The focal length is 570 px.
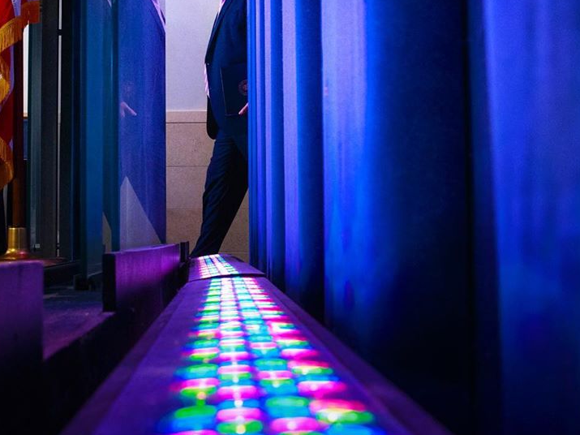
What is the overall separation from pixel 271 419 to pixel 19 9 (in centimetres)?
244

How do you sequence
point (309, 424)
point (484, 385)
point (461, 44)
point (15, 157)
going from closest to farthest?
point (309, 424), point (484, 385), point (461, 44), point (15, 157)

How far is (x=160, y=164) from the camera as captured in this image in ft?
9.84

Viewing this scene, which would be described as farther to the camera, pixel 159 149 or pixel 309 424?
pixel 159 149

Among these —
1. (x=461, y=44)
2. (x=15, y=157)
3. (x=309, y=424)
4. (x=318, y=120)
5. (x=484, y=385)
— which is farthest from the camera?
(x=15, y=157)

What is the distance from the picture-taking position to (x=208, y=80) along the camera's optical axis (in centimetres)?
345

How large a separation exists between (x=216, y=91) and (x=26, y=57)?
118 cm

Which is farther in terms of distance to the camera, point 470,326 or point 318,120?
point 318,120

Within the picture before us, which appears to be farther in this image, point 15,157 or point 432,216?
point 15,157

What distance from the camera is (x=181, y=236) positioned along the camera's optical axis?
4102mm

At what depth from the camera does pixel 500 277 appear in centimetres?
36

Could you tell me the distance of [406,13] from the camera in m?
0.50

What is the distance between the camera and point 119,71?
1912 millimetres

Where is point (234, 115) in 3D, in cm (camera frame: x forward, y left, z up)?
(336, 33, 61)

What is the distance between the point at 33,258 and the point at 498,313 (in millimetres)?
2554

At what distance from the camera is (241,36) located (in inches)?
129

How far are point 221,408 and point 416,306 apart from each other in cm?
22

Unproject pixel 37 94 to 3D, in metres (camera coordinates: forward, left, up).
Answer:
(2.97, 1.38, 0.67)

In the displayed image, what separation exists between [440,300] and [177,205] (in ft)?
12.3

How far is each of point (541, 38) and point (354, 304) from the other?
31 centimetres

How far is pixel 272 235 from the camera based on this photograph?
140cm

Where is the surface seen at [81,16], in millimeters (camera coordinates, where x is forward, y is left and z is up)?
(1955, 747, 720)

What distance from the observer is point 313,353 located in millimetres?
465
